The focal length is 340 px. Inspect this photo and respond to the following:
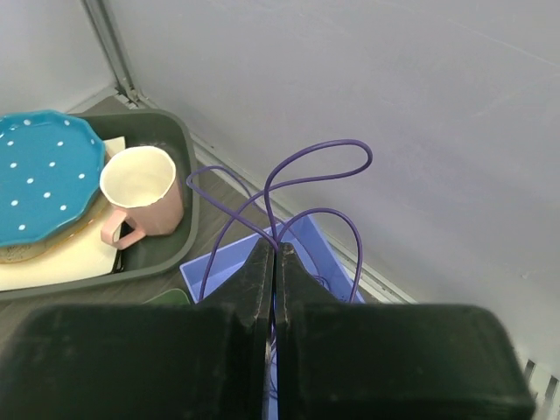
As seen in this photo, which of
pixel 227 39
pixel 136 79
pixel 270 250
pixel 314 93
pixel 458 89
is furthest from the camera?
pixel 136 79

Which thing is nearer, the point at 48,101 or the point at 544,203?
the point at 544,203

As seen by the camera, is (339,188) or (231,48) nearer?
(231,48)

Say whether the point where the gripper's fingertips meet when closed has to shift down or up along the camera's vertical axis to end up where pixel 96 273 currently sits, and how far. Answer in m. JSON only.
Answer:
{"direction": "down", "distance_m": 0.057}

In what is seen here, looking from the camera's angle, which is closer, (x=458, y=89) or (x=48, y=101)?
(x=458, y=89)

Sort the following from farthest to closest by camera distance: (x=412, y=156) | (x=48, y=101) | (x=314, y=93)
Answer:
(x=48, y=101) → (x=314, y=93) → (x=412, y=156)

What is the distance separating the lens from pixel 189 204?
1.521 feet

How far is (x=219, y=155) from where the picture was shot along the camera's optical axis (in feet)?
1.936

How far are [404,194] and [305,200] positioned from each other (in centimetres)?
17.4

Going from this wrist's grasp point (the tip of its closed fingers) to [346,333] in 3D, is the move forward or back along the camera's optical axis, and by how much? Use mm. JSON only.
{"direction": "back", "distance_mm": 116}

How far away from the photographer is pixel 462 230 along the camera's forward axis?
35.3cm

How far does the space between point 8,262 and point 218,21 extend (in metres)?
0.373

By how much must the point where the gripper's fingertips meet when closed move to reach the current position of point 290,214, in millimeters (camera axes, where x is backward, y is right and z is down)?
(-404, 17, -10)

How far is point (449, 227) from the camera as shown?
1.188ft

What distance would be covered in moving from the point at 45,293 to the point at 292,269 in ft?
1.230

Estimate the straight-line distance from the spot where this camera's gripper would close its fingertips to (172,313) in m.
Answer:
0.116

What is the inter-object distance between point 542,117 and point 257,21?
0.853 ft

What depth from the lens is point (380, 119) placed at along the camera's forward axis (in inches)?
12.74

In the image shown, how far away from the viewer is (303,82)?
1.166ft

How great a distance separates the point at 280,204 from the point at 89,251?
11.06 inches

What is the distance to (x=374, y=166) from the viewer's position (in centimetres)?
37.2

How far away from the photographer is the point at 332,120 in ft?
1.198

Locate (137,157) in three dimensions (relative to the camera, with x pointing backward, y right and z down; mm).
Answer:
(-397, -167, -60)

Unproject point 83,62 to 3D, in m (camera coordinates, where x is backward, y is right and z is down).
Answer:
(-0.557, -0.325, -0.242)

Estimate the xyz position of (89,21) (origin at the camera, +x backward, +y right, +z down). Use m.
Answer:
(-0.522, -0.295, -0.290)

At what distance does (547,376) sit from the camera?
423 mm

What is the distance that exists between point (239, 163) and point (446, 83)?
1.221 ft
